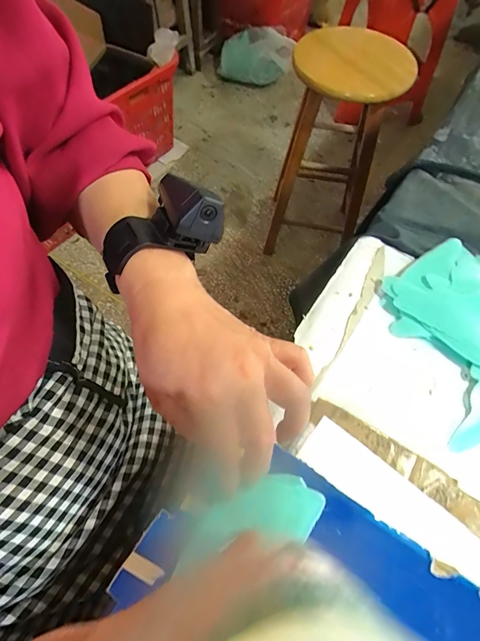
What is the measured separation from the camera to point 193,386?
20.7cm

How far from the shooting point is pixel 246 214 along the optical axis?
1302 millimetres

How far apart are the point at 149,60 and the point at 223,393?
1439mm

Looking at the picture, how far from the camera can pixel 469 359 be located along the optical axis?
31.1 cm

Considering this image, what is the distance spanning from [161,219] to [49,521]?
271mm

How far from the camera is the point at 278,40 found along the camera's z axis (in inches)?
59.87

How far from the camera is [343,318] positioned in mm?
332

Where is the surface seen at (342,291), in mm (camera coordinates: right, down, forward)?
(100, -29, 349)

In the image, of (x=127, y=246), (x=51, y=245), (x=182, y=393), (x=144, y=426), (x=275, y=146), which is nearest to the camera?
(x=182, y=393)

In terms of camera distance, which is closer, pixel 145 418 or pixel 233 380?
pixel 233 380

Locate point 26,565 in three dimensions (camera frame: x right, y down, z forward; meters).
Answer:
(-0.181, 0.207, 0.302)

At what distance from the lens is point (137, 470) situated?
36.1 centimetres

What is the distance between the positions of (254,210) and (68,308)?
1090 millimetres

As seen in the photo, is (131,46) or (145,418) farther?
(131,46)

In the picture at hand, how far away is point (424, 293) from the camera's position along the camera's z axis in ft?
1.10

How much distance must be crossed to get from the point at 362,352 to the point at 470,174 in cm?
25.9

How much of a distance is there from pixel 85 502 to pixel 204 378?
0.753 ft

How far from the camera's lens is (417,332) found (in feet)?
1.08

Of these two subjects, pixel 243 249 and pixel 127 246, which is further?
pixel 243 249

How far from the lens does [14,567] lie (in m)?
0.29

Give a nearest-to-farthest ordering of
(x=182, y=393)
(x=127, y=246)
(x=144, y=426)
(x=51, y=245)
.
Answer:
(x=182, y=393), (x=127, y=246), (x=51, y=245), (x=144, y=426)

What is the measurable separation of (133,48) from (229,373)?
148.6cm

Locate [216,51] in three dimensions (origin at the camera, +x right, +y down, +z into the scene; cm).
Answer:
(-11.4, -132.8, 176.3)
